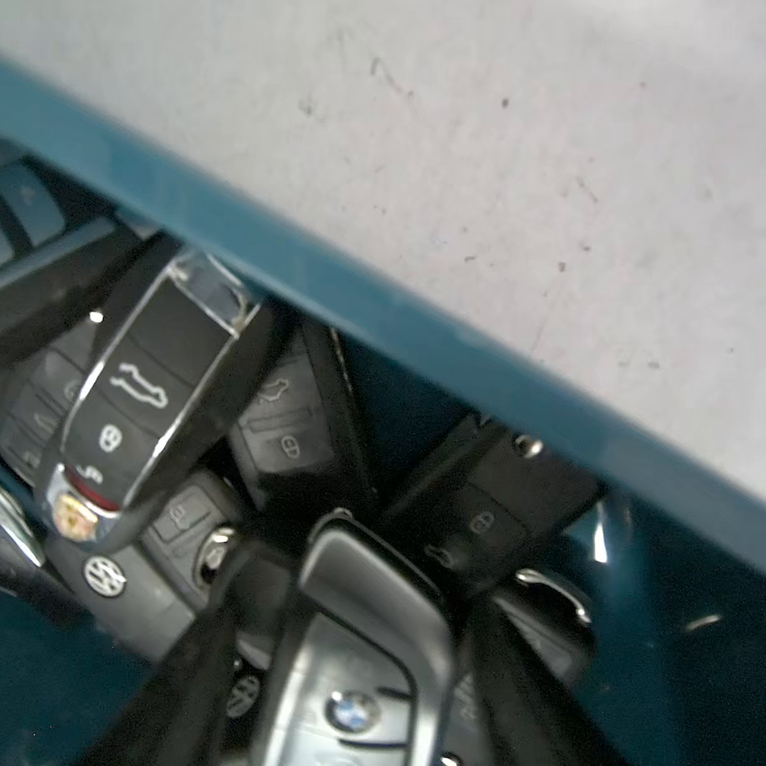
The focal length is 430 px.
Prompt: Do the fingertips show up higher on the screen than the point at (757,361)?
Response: No.

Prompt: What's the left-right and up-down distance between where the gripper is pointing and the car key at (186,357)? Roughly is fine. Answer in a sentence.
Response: Shift 3 cm left and 6 cm up.

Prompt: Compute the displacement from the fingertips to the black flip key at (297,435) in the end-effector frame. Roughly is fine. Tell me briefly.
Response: Approximately 1 cm left, 4 cm up and 2 cm forward.

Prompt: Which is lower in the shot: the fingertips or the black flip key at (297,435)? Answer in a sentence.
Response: The fingertips are lower in the shot.

